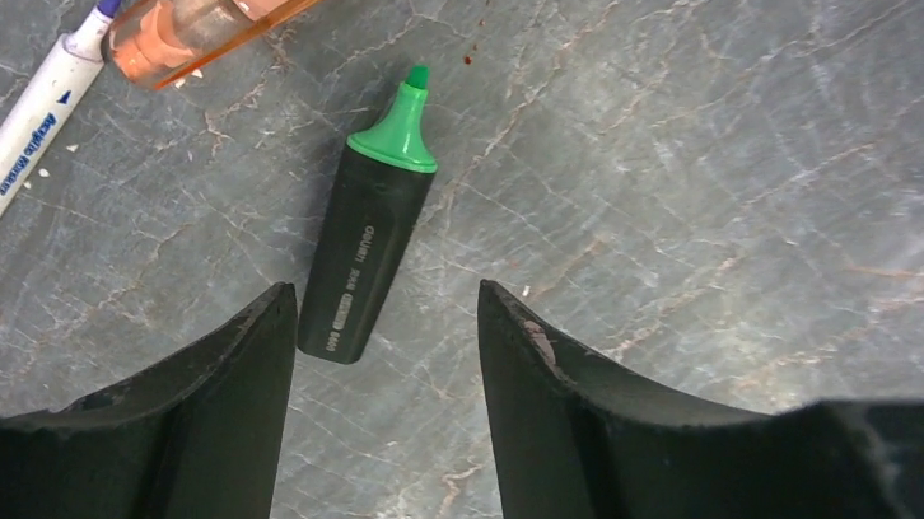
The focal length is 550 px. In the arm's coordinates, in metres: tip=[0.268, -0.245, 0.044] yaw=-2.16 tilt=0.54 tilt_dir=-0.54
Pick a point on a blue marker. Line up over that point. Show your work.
Blue marker: at (71, 66)
Where the gripper would land: (388, 264)
Gap right in the image ≈ -0.086 m
Gap up in the image ≈ 0.059 m
Image right, in the arm's axes = (cos(yaw), sin(yaw)) = (cos(-2.16), sin(-2.16)) = (-0.556, -0.831)
Image up, in the arm's axes = (-sin(yaw), cos(yaw)) = (0.831, -0.556)
Move = gap right × image right + gap up × image up = -0.086 × (-0.556, -0.831) + 0.059 × (0.831, -0.556) = (0.097, 0.039) m
Target = tip + move = (0.268, -0.245) + (0.097, 0.039) = (0.365, -0.206) m
Distance to move = √(0.097² + 0.039²) = 0.105 m
Lined up before the move (within 0.02 m)? 0.105 ≥ 0.02, so no
